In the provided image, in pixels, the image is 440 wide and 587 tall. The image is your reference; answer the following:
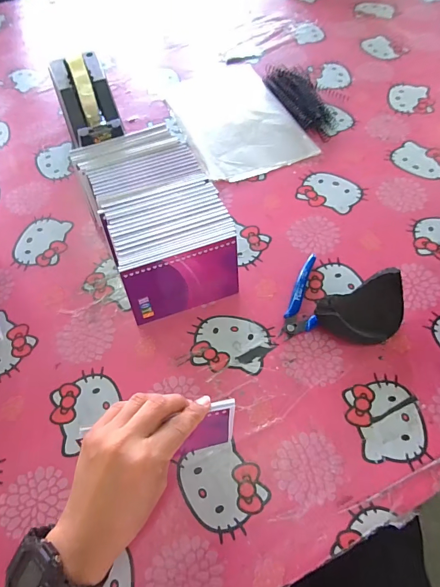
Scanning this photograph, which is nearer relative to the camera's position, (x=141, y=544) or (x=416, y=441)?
(x=141, y=544)

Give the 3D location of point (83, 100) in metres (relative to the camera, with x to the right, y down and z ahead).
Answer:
(-0.186, -0.254, 0.467)

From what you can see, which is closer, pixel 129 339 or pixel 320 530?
pixel 320 530

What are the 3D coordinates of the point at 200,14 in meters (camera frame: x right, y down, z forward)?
(-0.055, -0.623, 0.848)

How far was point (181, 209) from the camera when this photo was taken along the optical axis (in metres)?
0.408

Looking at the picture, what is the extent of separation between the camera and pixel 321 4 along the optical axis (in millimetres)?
835

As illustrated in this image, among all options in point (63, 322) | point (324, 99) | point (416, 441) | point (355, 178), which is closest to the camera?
point (416, 441)

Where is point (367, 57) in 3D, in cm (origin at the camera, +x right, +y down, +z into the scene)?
(25.9, -42.6, 72.5)

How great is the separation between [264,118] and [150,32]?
0.404 m

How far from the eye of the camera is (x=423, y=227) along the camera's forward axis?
50.7 centimetres

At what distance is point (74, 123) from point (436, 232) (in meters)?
0.500

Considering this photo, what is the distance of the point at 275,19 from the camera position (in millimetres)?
807

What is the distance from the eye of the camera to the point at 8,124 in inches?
23.01

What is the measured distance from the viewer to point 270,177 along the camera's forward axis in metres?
0.543

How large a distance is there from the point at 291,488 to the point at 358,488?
0.062 metres

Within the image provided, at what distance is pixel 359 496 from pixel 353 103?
1.954 feet

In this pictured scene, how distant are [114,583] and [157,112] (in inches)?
25.80

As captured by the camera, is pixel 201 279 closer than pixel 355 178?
Yes

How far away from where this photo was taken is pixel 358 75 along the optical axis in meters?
0.690

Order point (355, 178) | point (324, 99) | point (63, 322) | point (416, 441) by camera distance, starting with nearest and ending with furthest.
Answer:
point (416, 441)
point (63, 322)
point (355, 178)
point (324, 99)

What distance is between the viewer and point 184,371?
379 mm

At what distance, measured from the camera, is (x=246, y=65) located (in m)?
0.697

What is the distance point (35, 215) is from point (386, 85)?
0.629 m
